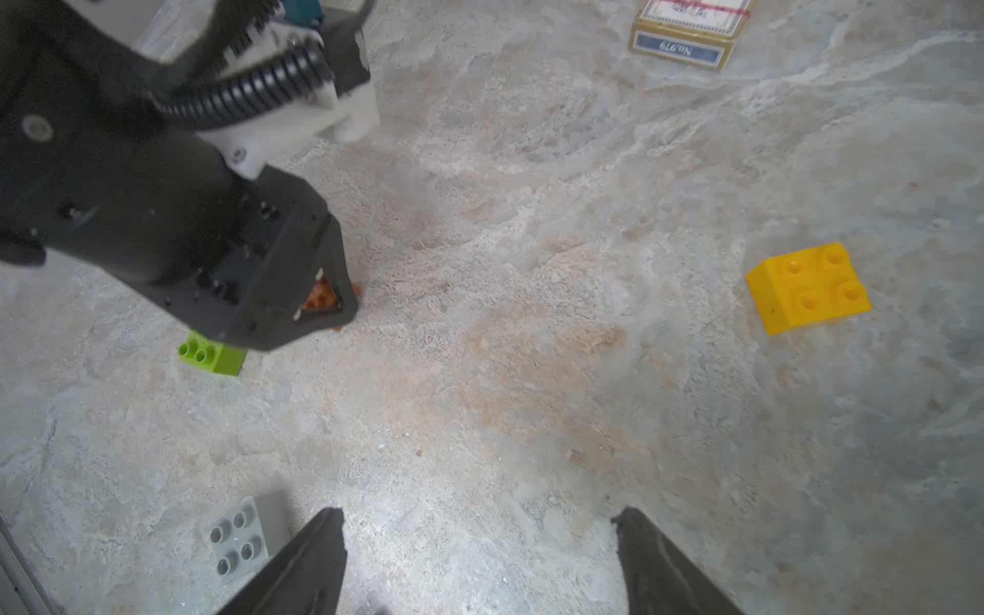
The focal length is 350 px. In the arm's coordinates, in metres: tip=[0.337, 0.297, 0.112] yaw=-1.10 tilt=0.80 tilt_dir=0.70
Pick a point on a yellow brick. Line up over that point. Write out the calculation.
Yellow brick: at (808, 288)
Spot straight below the gripper: (520, 486)
Gap right in the image ≈ 0.138 m
Gap up in the image ≈ 0.084 m
Image right, in the arm's axes = (cos(yaw), sin(yaw)) = (cos(-1.10), sin(-1.10)) = (0.454, -0.891)
Image up, in the arm's axes = (-sin(yaw), cos(yaw)) = (0.891, 0.454)
Move = gap right × image right + gap up × image up = 0.138 × (0.454, -0.891) + 0.084 × (0.891, 0.454) = (0.137, -0.085) m
New position = tip + move = (0.337, 0.297) + (0.137, -0.085) = (0.474, 0.212) m
Distance to move = √(0.137² + (-0.085)²) = 0.161 m
Lined up already (within 0.02 m)? 0.161 ≥ 0.02, so no
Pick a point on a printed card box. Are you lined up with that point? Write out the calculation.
Printed card box: at (688, 32)
Spot straight below the gripper: (520, 486)
Gap right in the image ≈ 0.111 m
Gap up in the image ≈ 0.238 m
Image right, in the arm's axes = (cos(yaw), sin(yaw)) = (cos(-1.10), sin(-1.10)) = (0.454, -0.891)
Image up, in the arm's axes = (-sin(yaw), cos(yaw)) = (0.891, 0.454)
Move = gap right × image right + gap up × image up = 0.111 × (0.454, -0.891) + 0.238 × (0.891, 0.454) = (0.262, 0.009) m
New position = tip + move = (0.337, 0.297) + (0.262, 0.009) = (0.599, 0.306) m
Distance to move = √(0.262² + 0.009²) = 0.262 m
Lined up (within 0.02 m)? 0.262 ≥ 0.02, so no
